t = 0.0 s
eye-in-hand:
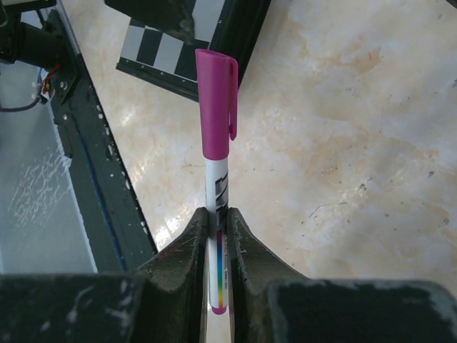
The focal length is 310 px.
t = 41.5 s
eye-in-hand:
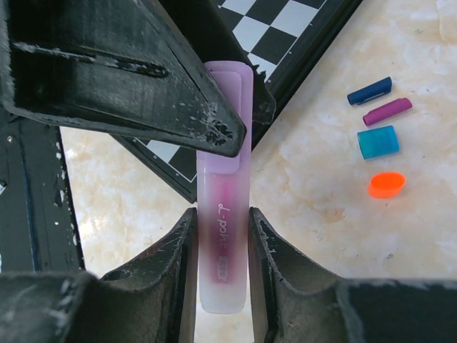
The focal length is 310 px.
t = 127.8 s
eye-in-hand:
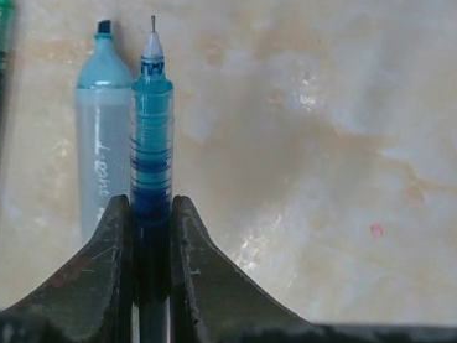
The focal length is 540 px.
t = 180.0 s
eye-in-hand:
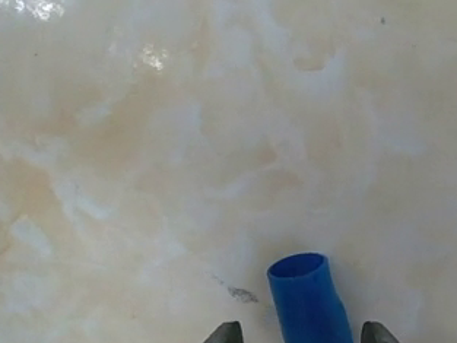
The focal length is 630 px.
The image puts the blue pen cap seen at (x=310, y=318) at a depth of 5.8 in.
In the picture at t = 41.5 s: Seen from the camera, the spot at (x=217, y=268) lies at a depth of 5.4 in.
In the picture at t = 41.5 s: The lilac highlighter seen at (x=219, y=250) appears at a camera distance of 5.4 in.
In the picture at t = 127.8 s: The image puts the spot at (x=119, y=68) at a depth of 7.5 in.
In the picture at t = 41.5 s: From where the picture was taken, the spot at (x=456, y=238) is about 9.6 in away.
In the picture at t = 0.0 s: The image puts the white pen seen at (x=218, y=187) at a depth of 5.1 in.
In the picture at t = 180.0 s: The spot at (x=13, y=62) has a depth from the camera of 6.1 in.
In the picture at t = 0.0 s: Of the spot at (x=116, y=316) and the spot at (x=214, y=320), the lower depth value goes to the spot at (x=116, y=316).
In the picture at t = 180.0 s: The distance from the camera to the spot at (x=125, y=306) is 6.7 in.
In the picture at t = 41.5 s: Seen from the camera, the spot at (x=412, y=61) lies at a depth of 11.7 in.
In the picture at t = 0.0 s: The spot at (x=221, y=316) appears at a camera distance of 11.2 in.
